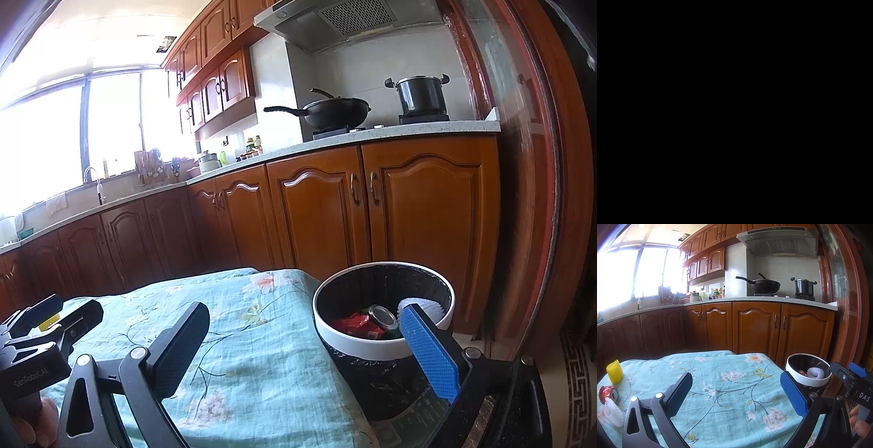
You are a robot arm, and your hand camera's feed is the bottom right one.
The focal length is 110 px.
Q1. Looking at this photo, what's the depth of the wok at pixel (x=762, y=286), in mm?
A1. 927 millimetres.

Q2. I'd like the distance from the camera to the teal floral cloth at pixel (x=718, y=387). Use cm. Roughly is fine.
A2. 29 centimetres.

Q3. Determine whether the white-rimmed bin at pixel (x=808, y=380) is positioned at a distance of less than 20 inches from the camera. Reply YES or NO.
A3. YES.

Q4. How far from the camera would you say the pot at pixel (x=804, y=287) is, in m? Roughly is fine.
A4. 0.76 metres.

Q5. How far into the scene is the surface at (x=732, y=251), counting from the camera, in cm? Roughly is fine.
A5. 107 centimetres.

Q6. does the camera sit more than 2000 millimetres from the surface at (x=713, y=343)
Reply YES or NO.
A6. NO.

